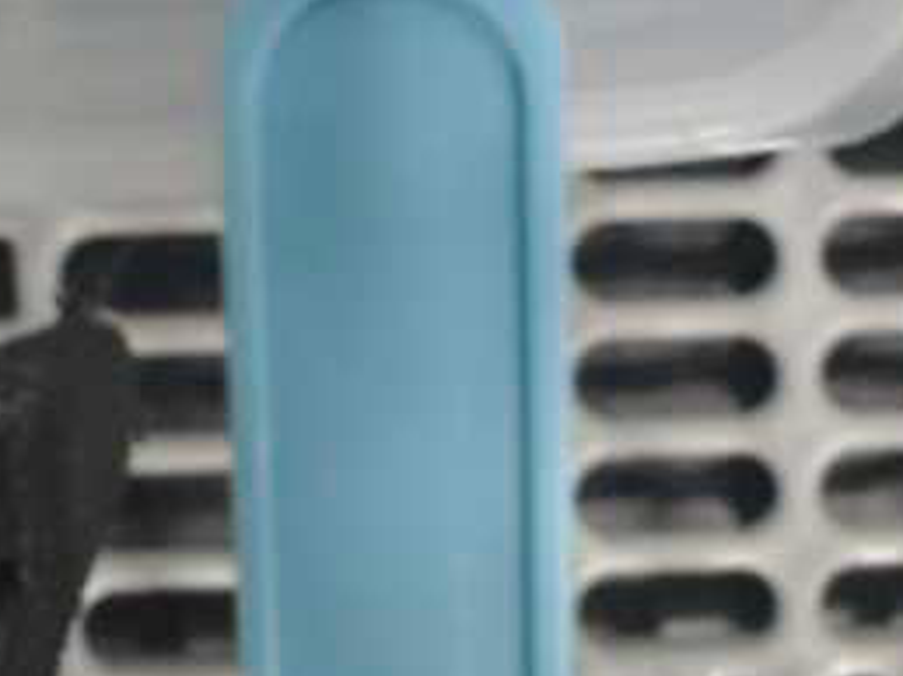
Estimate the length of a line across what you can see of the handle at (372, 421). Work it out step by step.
Real span ≈ 2.5 cm
Endpoints: (234, 424), (560, 418)
Apparent span = √((560 - 234)² + (424 - 418)²) = 326 px
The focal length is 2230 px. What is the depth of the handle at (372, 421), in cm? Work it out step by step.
Depth = focal length × real span / apparent span = 2230 × 2.5 / 326 = 17.1 cm
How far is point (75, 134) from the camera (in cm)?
17.1
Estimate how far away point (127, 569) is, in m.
0.26
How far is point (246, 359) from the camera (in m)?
0.17
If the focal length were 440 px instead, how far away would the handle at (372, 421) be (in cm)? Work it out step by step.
Depth = focal length × real span / apparent span = 440 × 2.5 / 326 = 3.4 cm
